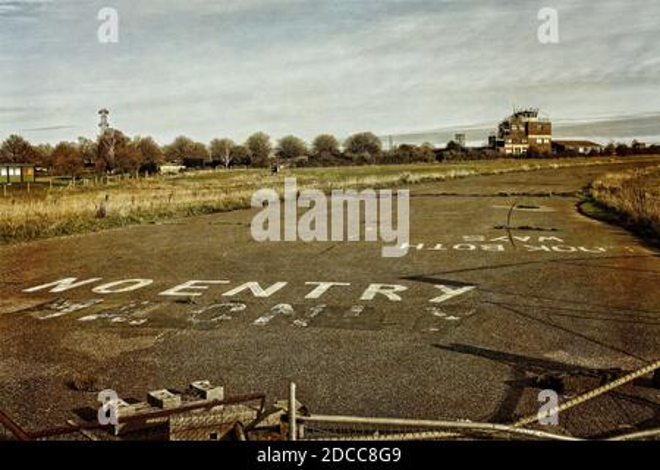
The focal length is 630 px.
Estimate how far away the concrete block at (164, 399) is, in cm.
565.0
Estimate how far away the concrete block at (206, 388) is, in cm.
585.9
